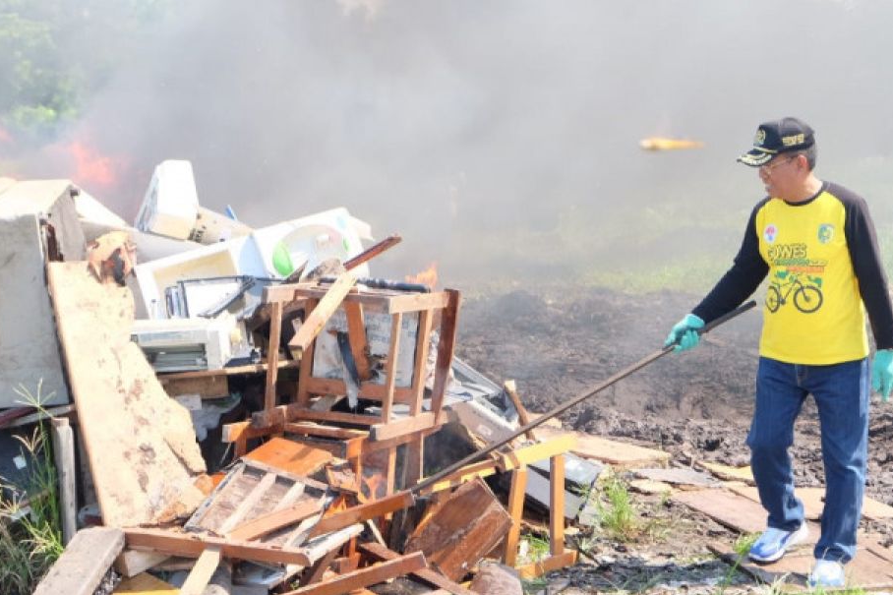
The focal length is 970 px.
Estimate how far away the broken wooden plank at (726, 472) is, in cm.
648.0
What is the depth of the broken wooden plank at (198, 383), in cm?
507.0
